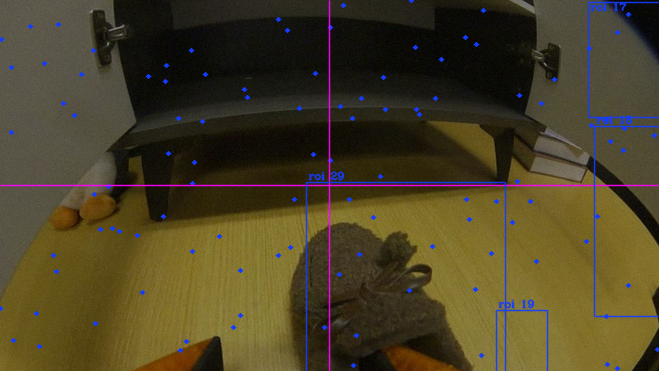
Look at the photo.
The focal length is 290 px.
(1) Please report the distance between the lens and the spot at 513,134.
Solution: Approximately 31.6 cm.
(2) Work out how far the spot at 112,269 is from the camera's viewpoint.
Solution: Approximately 20.4 cm.
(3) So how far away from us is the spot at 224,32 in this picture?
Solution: Approximately 39.4 cm.
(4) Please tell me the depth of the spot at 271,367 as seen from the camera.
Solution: Approximately 14.7 cm.
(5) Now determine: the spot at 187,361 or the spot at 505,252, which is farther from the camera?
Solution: The spot at 505,252.
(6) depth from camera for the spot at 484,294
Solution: Approximately 20.0 cm.
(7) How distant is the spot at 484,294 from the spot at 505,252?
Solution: Approximately 7.1 cm.
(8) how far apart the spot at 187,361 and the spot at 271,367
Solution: Approximately 7.4 cm.
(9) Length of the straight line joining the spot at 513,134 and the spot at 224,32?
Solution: Approximately 47.4 cm.
